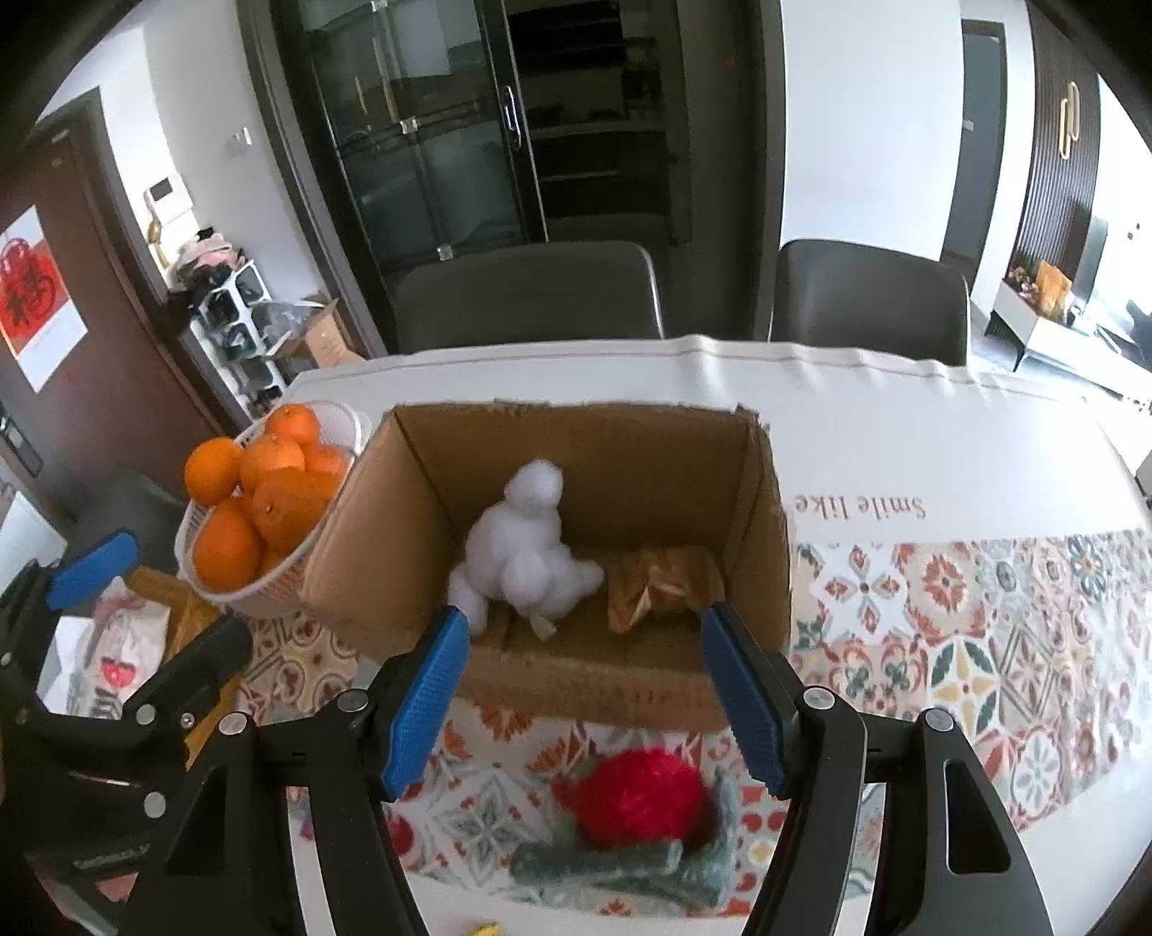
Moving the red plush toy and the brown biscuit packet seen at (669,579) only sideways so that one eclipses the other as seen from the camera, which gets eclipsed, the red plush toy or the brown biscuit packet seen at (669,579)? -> the brown biscuit packet
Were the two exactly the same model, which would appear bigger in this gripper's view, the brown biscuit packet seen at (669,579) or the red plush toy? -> the red plush toy
